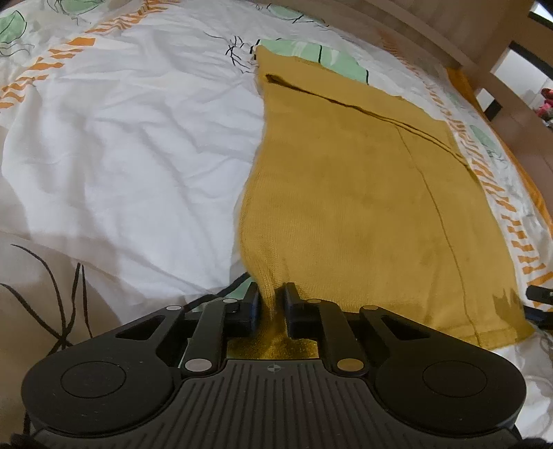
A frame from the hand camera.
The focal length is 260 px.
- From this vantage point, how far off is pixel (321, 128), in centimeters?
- Along the camera's viewing axis, pixel (321, 128) is 24.3 cm out.
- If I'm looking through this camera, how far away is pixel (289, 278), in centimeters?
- Pixel (289, 278) appears at a camera distance of 14.3 cm.
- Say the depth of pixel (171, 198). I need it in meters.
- Measured from the camera, pixel (171, 198) is 0.151 m away.
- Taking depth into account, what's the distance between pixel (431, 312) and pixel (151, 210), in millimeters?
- The distance of pixel (431, 312) from pixel (151, 210) is about 206 mm.
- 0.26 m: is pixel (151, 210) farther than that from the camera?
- no
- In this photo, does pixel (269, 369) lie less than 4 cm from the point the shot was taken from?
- no
